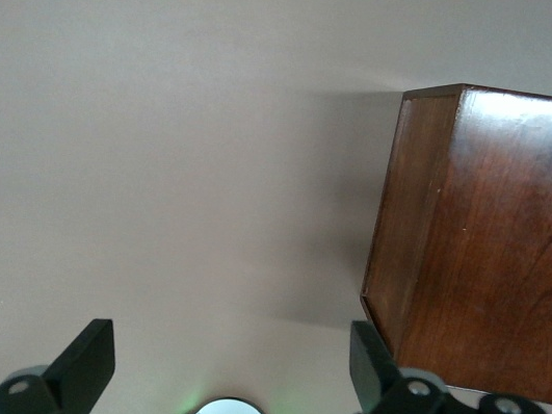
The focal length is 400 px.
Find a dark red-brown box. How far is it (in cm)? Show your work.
Position in the image: (483, 269)
Opposite edges: (467, 387), (512, 91)
Size in pixels = √((512 - 467)² + (387 - 91)²) = 299 px
Physical size ≈ 34.0 cm
Distance = focal length × physical size / size in pixels = 400 × 34.0 / 299 = 45.5 cm
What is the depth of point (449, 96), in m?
0.441
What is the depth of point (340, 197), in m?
0.653
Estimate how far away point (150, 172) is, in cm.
66.5
